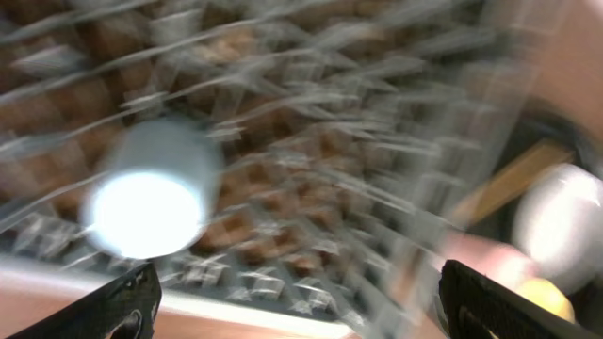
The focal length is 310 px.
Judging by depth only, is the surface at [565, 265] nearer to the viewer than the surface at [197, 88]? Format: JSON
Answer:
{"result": false}
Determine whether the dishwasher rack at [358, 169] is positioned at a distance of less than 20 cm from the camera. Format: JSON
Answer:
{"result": false}
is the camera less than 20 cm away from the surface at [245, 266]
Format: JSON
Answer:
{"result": false}
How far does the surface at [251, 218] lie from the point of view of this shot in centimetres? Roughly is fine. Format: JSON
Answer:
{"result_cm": 31}
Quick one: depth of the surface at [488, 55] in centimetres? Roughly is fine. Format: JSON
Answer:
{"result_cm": 30}
